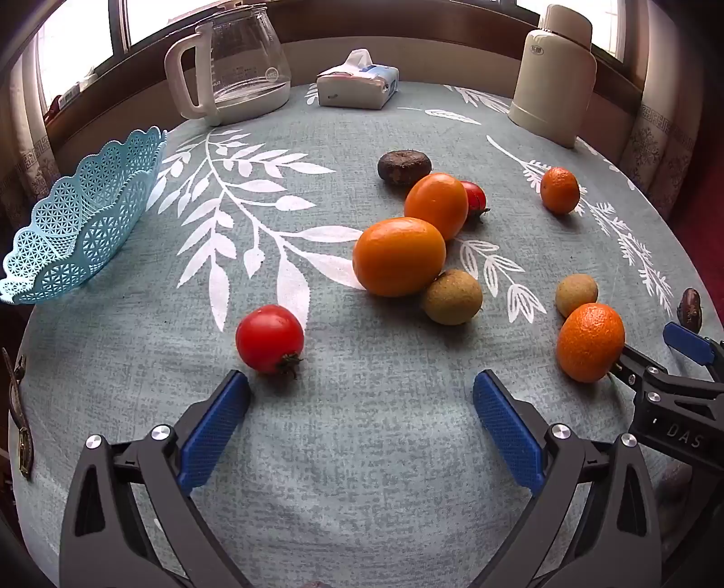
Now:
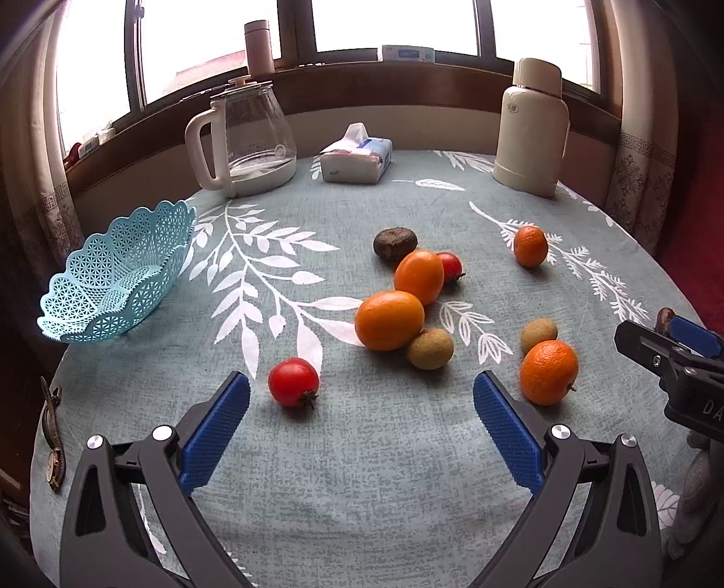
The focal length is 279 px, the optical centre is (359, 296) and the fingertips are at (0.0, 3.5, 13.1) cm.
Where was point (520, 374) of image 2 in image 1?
[558, 340]
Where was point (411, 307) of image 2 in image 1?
[429, 239]
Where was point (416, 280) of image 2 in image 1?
[435, 207]
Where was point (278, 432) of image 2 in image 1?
[252, 409]
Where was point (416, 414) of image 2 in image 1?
[432, 387]
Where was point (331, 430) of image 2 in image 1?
[319, 408]
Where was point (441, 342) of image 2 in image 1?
[468, 289]
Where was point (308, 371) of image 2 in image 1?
[289, 325]
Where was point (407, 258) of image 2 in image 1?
[423, 181]
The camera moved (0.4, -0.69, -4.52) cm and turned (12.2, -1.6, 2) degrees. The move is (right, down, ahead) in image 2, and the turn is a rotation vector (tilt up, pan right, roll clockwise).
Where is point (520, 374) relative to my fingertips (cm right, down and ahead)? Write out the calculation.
Same point in image 1: (558, 340)
Lens distortion: too large to triangulate
Depth by eye ≈ 14.2 cm
Right of the camera ≈ 9.6 cm
Down from the camera ≈ 4.6 cm
From the fingertips = (right, down, depth) − fingertips = (9.6, 4.6, 14.2) − (0.0, 3.5, 13.1) = (9.6, 1.1, 1.1) cm
Between the fingers? no
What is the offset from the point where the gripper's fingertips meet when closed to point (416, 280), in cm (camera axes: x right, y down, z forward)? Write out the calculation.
Same point in image 1: (435, 207)
Lens distortion: too large to triangulate
Depth by eye ≈ 19.2 cm
Right of the camera = (x − centre x) × depth ÷ focal length = (416 − 359) × 19.2 ÷ 279 = 3.9 cm
Down from the camera = (y − centre y) × depth ÷ focal length = (280 − 296) × 19.2 ÷ 279 = -1.1 cm
From the fingertips = (right, down, depth) − fingertips = (3.9, -1.1, 19.2) − (0.0, 3.5, 13.1) = (3.9, -4.6, 6.1) cm
Between the fingers? no
